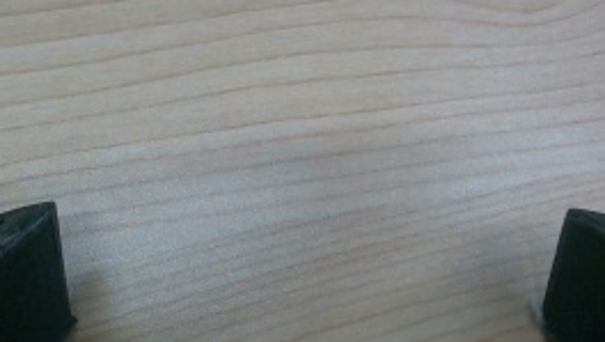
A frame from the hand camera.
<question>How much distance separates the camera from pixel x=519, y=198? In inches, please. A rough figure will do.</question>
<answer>Looks like 6 in.</answer>
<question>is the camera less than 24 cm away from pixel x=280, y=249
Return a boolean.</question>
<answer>true</answer>
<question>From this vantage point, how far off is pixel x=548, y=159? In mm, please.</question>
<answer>153 mm from the camera.</answer>
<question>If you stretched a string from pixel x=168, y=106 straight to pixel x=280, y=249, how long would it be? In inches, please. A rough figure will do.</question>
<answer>It comes to 2 in.</answer>
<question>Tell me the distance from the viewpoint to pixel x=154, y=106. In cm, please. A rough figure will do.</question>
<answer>Around 14 cm.</answer>
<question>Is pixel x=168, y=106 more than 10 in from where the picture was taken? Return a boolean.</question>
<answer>false</answer>
